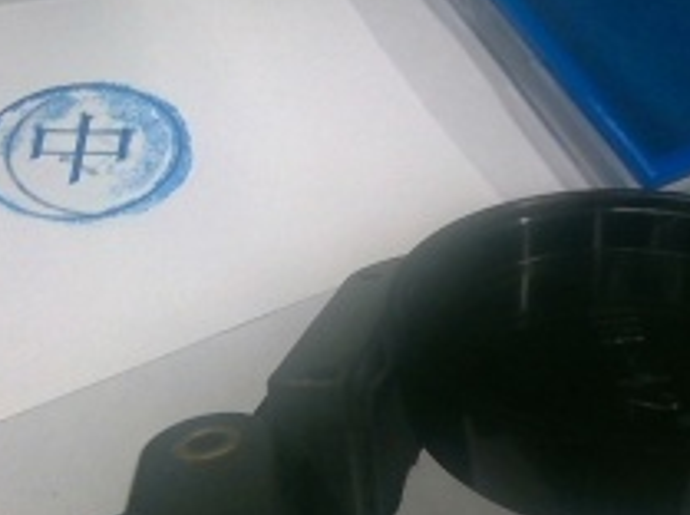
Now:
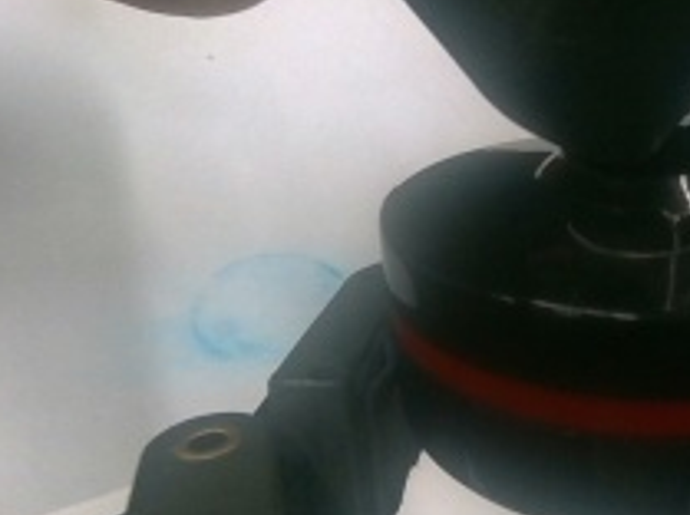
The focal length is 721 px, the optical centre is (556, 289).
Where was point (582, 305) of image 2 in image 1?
moved
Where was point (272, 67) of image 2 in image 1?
out of view
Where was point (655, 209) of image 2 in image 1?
moved
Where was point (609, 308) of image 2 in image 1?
moved
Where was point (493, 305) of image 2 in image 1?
moved
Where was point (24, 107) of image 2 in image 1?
out of view
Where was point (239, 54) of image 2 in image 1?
out of view
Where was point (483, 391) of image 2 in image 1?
on the gripper
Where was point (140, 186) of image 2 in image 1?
out of view
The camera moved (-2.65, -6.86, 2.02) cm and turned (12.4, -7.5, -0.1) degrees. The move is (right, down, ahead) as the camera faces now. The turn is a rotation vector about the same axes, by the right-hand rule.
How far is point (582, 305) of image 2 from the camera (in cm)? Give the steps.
In image 1: it moved, so can't triangulate
Depth ≈ 6.2 cm
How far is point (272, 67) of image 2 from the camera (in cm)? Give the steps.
In image 1: out of view, so can't triangulate
Depth ≈ 30.3 cm
